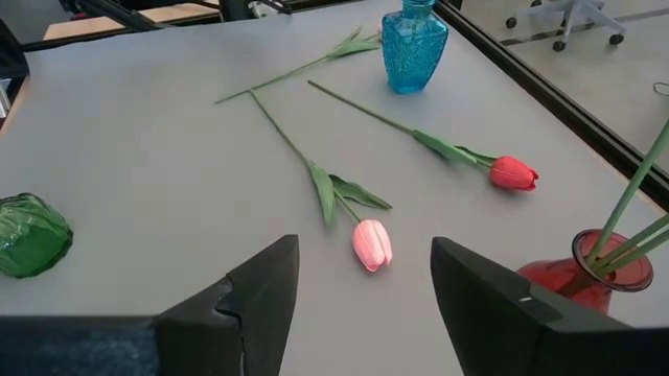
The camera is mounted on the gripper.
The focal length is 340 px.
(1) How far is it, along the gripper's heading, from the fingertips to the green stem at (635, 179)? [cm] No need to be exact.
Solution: 9 cm.
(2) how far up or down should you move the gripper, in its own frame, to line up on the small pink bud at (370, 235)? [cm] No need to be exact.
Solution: Down by 9 cm.
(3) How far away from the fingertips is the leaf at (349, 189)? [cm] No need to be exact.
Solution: 26 cm.
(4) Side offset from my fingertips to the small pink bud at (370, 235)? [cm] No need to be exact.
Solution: Right by 2 cm.
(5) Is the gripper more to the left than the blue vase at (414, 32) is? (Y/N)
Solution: Y.
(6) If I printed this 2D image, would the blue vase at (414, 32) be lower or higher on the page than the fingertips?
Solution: Higher.
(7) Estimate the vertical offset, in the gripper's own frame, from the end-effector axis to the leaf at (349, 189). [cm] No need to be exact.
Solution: Down by 7 cm.
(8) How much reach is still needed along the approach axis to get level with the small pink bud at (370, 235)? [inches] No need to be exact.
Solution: 7 in.
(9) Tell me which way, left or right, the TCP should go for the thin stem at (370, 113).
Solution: Right.
